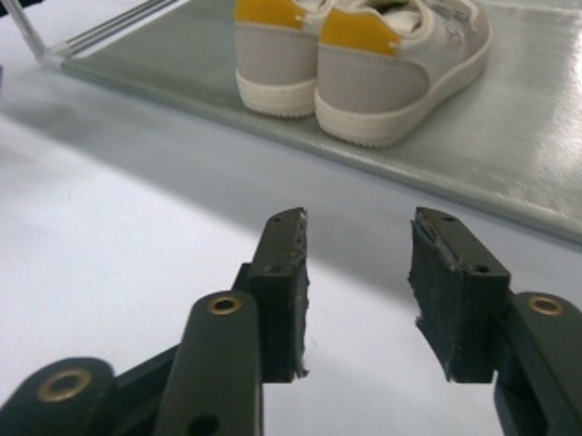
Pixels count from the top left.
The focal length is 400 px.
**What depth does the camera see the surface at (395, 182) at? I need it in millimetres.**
205

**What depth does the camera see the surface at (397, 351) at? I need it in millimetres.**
148

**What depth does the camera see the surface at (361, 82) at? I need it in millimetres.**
202

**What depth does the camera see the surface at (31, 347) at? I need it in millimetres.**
174

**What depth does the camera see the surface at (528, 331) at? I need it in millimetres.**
60

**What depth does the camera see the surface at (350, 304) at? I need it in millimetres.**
164

